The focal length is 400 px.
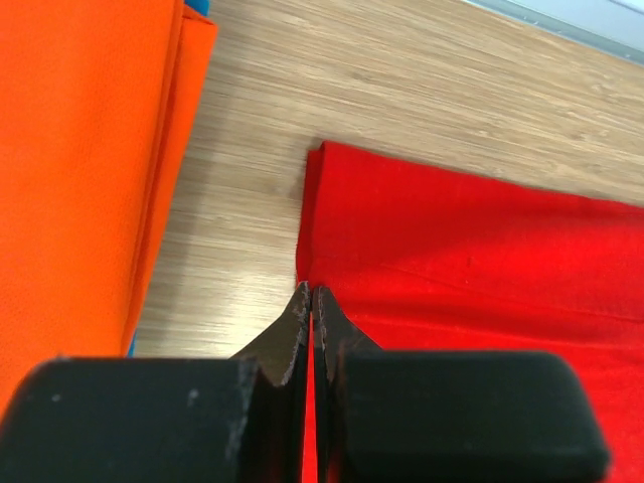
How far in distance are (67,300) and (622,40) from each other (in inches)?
13.46

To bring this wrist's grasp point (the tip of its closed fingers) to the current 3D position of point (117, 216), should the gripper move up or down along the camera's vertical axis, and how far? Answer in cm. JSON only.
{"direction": "up", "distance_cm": 2.8}

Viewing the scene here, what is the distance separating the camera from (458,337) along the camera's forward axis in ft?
0.836

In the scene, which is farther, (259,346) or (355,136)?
(355,136)

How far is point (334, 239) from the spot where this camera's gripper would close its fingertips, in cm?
7.8

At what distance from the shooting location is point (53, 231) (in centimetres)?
13.7

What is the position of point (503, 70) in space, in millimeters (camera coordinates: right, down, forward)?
(107, -102, 232)

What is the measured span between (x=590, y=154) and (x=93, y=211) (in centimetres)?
28.9

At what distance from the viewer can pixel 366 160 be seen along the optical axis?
221mm

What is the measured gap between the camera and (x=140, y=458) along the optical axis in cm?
2.9

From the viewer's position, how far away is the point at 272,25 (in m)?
0.197

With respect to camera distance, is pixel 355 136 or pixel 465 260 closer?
pixel 355 136

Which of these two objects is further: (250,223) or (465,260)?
(465,260)

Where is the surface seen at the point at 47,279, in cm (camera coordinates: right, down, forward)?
(-9.8, 1.3, 13.9)

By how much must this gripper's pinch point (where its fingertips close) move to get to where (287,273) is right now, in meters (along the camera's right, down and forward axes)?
(-0.017, -0.001, 0.078)

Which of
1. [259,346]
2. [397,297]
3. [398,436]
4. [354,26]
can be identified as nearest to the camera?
[398,436]

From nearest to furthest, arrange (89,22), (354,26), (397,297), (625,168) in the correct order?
(89,22), (354,26), (397,297), (625,168)

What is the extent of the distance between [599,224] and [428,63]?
0.164m

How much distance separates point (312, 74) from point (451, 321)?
0.169 m

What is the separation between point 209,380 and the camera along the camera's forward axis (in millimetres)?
33

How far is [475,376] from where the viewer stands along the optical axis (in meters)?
0.033

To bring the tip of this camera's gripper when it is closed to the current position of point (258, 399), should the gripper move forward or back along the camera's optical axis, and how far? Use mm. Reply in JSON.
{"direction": "back", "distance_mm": 111}

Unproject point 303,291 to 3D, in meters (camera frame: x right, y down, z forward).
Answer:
(-0.007, 0.017, 0.138)

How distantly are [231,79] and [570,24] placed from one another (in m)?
0.210

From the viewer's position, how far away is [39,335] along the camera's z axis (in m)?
0.141

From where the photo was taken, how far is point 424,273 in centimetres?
23.8

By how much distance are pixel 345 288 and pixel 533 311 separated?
0.448ft
